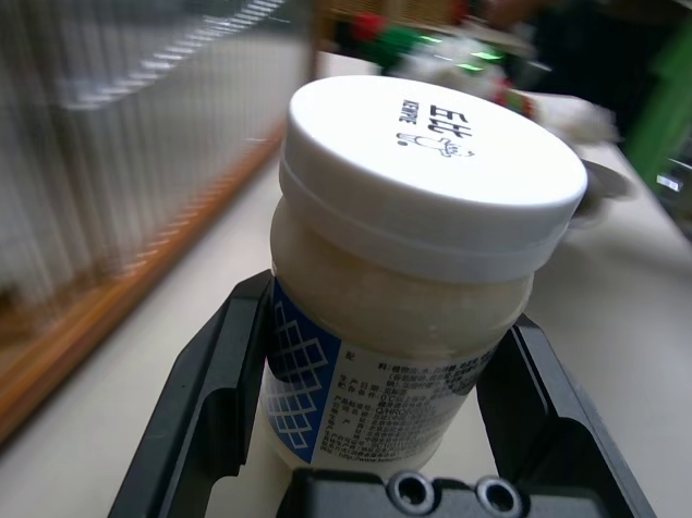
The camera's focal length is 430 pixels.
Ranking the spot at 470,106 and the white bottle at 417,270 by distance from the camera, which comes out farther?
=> That's the spot at 470,106.
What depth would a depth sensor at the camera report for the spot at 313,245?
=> I'd say 70 mm.
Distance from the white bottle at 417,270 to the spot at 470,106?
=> Approximately 45 mm.
